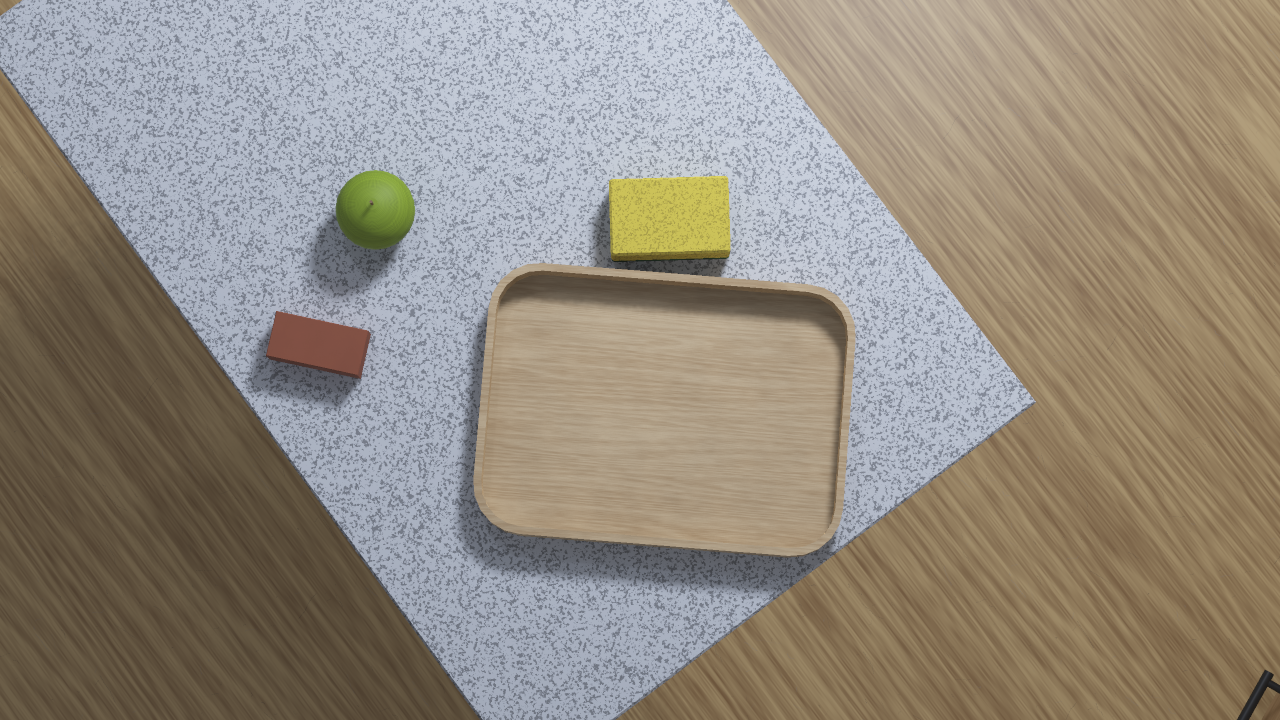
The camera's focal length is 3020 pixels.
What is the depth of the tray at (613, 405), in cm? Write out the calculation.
True size ≈ 30.4 cm
Opposite edges: (481, 395), (848, 425)
Size in the image = √((848 - 481)² + (425 - 395)²) = 368 px
Depth = focal length · true size / size in the image = 3020 · 30.4 / 368 = 249.5 cm
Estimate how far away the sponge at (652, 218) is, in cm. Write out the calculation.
True size ≈ 9.8 cm
Opposite edges: (610, 220), (729, 217)
Size in the image = √((729 - 610)² + (220 - 217)²) = 119 px
Depth = focal length · true size / size in the image = 3020 · 9.8 / 119 = 248.7 cm
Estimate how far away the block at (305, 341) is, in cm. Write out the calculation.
True size ≈ 7.9 cm
Opposite edges: (271, 334), (365, 354)
Size in the image = √((365 - 271)² + (354 - 334)²) = 96 px
Depth = focal length · true size / size in the image = 3020 · 7.9 / 96 = 248.5 cm
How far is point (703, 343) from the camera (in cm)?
250.6
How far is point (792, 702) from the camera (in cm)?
320.1
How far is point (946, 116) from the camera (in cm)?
327.5
